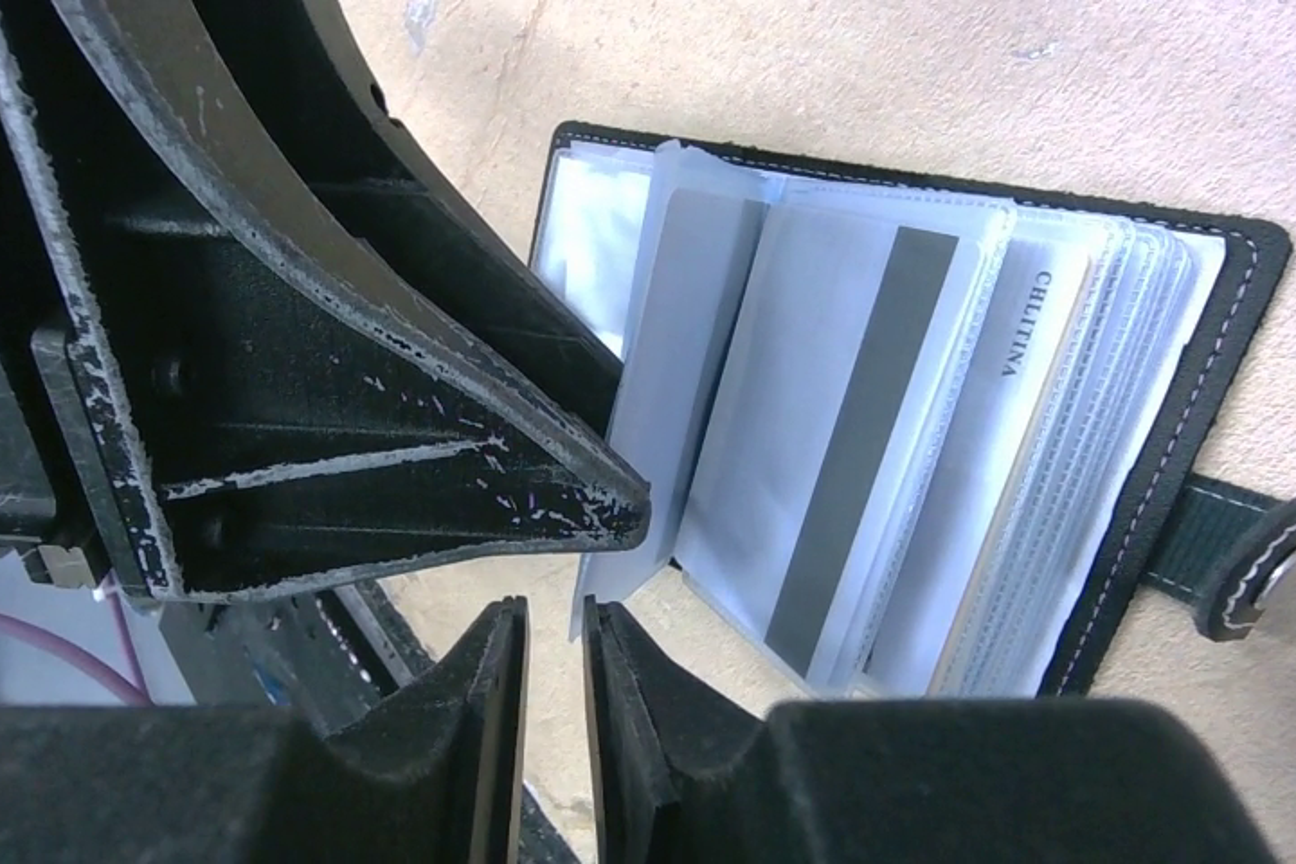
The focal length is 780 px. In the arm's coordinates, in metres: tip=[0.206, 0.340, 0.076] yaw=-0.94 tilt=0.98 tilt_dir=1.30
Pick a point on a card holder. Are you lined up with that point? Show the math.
Card holder: at (1255, 238)
Going straight down, the gripper lands at: (696, 591)
Offset right in the picture ≈ 0.099 m
Offset up in the picture ≈ 0.069 m
Picture right, in the arm's axes = (cos(yaw), sin(yaw)) = (cos(-0.94), sin(-0.94)) = (0.590, -0.808)
Picture up, in the arm's axes = (-sin(yaw), cos(yaw)) = (0.808, 0.590)
Move = offset right × picture right + offset up × picture up = 0.099 × (0.590, -0.808) + 0.069 × (0.808, 0.590) = (0.114, -0.039) m
Target = tip + move = (0.206, 0.340) + (0.114, -0.039) = (0.320, 0.301) m
Distance to move = √(0.114² + (-0.039)²) = 0.120 m
Lined up (within 0.02 m)? 0.120 ≥ 0.02, so no
